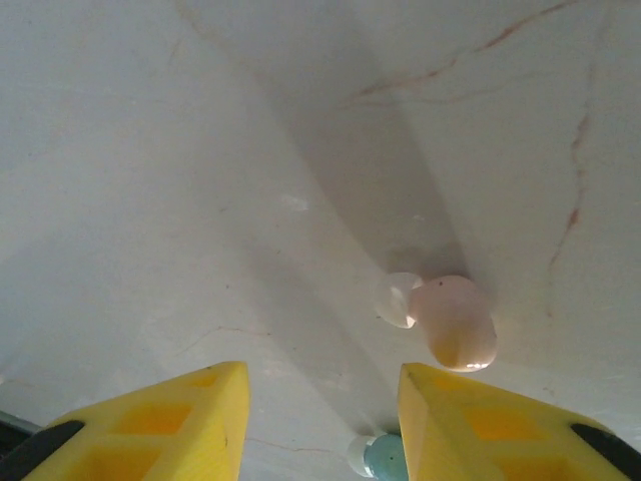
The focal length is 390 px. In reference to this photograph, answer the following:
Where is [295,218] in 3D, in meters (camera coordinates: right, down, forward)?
(-0.005, -0.005, 0.092)

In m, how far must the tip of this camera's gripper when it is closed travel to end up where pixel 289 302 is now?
0.02

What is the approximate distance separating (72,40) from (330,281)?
3.17 inches

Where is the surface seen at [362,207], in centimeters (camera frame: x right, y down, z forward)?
(1.0, -0.7, 8.4)

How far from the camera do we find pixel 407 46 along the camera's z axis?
6.4 cm

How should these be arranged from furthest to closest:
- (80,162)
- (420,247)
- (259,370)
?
(259,370) → (80,162) → (420,247)

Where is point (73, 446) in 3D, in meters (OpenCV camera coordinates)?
(-0.036, 0.030, 0.057)

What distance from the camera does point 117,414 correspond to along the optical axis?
66 millimetres

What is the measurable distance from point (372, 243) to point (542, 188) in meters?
0.04

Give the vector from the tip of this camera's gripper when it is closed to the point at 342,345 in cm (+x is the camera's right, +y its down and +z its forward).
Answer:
(0.5, -0.4, 1.7)

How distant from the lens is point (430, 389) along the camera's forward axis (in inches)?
2.98

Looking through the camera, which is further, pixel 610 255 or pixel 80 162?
pixel 80 162

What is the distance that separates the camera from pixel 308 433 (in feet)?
0.47

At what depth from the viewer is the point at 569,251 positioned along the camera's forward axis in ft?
0.24

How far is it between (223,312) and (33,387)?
0.624 ft

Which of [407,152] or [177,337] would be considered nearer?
[407,152]

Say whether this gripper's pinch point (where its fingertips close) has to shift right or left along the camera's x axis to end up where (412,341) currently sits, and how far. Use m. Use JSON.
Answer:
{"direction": "right", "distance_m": 0.023}

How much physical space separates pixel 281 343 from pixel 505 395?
2.60 inches

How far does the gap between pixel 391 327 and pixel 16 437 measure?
35.9 centimetres

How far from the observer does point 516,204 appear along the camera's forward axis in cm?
7.2

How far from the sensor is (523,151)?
6.6 centimetres

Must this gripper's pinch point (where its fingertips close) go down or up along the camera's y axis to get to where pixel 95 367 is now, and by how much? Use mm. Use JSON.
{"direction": "down", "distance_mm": 26}

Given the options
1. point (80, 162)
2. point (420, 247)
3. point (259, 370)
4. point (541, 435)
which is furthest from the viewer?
point (259, 370)

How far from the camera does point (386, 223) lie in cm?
8.4

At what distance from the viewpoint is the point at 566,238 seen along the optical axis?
72mm

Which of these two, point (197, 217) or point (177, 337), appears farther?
point (177, 337)

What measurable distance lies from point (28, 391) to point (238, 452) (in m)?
0.23
